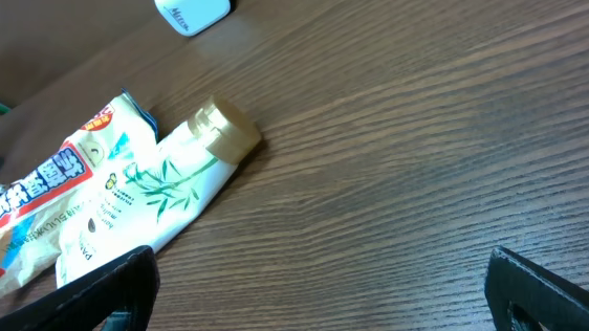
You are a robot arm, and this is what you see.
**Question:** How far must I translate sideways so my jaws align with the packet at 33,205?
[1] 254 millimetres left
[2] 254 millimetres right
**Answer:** [1] 254 millimetres left

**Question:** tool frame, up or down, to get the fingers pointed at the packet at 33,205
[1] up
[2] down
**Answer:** [2] down

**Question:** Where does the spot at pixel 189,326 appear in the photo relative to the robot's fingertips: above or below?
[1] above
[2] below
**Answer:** [2] below

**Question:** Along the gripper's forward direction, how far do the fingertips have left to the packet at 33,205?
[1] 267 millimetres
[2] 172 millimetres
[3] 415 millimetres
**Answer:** [2] 172 millimetres

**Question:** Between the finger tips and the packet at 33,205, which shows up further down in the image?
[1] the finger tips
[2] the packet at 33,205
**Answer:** [1] the finger tips

